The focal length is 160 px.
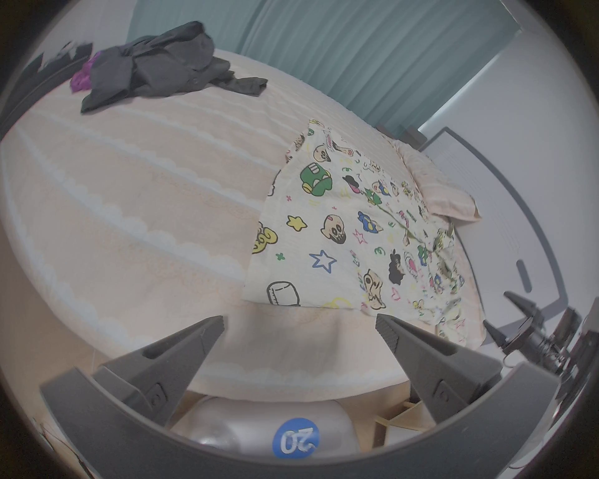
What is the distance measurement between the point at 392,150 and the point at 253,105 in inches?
33.97

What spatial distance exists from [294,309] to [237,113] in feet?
1.079

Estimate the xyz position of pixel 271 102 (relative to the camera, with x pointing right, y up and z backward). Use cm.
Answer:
(-6.8, 34.7, -33.0)

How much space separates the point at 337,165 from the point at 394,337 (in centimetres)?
29.9

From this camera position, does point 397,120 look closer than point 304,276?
No

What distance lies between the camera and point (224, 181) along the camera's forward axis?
159 millimetres

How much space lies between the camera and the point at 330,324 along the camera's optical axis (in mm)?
136

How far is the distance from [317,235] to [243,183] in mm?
101

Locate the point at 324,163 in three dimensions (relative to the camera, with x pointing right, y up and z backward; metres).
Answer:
(0.048, 0.137, -0.273)

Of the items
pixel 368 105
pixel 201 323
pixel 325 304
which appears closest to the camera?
pixel 201 323

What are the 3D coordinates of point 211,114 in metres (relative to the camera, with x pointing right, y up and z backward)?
(-0.143, 0.208, -0.206)

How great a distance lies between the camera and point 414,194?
0.516 metres

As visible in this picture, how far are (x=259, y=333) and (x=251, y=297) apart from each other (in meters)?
0.028

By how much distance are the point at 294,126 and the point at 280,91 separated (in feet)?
0.955

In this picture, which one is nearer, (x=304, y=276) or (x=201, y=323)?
(x=201, y=323)

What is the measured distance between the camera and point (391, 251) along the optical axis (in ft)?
0.779

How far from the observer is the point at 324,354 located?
0.397 feet

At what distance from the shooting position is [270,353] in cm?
10.4

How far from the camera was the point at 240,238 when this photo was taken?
137 mm

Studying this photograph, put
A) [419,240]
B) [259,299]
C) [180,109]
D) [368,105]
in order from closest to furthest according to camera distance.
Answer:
[259,299] → [180,109] → [419,240] → [368,105]

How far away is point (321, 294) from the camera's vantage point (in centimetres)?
14.1

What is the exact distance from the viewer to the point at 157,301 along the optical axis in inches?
3.33
